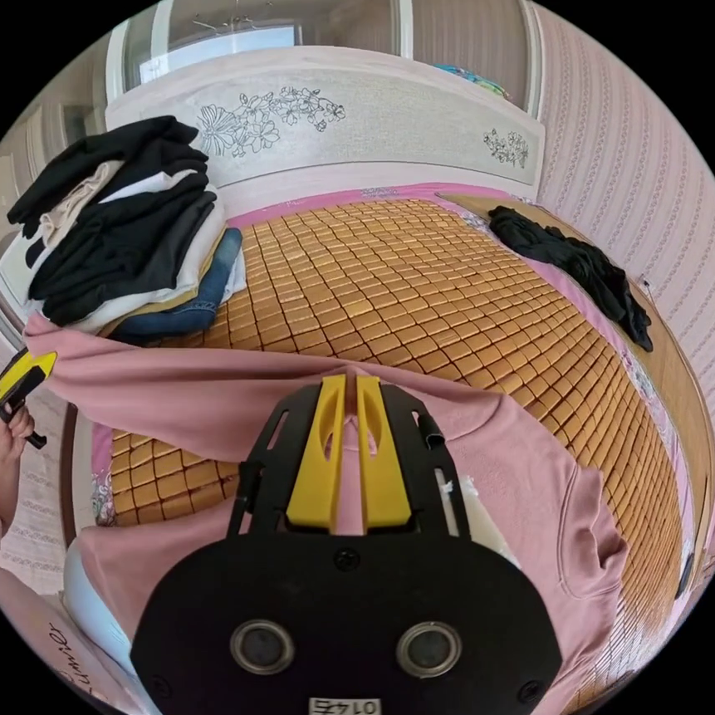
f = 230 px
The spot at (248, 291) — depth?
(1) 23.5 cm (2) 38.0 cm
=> 2
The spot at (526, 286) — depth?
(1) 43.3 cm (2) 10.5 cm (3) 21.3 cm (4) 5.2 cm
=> 1
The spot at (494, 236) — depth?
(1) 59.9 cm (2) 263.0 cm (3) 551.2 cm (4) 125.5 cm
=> 1
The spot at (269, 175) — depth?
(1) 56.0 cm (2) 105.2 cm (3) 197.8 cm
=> 1
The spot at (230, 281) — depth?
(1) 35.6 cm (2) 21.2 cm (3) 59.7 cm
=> 1
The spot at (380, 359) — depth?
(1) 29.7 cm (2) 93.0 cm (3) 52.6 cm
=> 1
